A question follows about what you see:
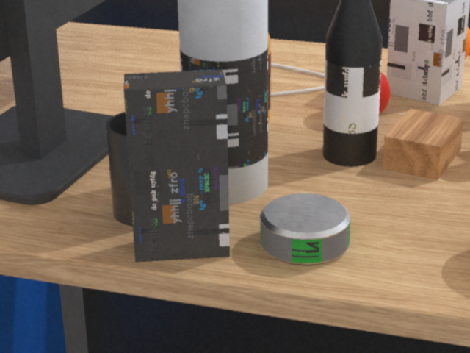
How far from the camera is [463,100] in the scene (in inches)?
51.59

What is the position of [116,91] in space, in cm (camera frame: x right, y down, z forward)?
(-15.3, -11.0, 135.3)

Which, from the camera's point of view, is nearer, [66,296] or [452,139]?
[452,139]

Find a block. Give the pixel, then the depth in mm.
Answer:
[423, 143], 1106 mm

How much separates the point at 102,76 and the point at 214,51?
42.9 centimetres

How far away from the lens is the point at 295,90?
1.334 meters

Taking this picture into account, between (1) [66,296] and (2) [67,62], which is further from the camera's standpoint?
(1) [66,296]

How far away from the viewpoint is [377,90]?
44.14 inches

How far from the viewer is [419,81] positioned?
1299 millimetres

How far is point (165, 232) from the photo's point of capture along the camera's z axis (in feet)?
3.160

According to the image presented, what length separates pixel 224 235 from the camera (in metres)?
0.970

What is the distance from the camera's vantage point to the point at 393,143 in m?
1.122

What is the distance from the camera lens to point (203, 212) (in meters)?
0.957

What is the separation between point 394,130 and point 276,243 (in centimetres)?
24.6

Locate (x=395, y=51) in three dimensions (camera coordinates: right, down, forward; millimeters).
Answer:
(199, -155, 1303)

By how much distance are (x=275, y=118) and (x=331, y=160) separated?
139mm

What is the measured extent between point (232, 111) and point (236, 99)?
0.013m

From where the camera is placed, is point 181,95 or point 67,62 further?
point 67,62
